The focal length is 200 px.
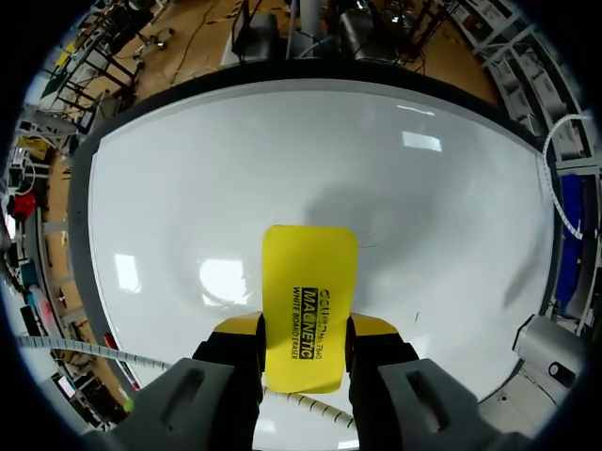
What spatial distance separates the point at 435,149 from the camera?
158 mm

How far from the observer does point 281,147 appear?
0.16 metres

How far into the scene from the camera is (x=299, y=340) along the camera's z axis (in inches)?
3.75

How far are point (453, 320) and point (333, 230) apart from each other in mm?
211

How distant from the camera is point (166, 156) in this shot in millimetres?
162

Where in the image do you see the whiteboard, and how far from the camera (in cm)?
(180, 188), 16.4 cm

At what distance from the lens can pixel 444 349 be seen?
0.570ft

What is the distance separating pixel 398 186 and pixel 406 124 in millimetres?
67

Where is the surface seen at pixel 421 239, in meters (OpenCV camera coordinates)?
(0.110, 0.009, 0.165)

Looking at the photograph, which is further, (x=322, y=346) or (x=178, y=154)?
(x=178, y=154)

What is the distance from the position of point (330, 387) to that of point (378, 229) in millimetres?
130

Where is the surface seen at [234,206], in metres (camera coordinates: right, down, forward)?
(-0.062, -0.021, 0.165)

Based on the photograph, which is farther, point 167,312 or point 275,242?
point 167,312

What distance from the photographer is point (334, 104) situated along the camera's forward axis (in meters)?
0.16

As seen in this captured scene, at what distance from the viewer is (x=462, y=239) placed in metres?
0.16

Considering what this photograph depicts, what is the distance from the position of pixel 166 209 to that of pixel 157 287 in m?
0.09

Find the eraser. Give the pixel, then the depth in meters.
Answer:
(309, 292), 0.097 meters

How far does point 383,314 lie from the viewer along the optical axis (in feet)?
0.56
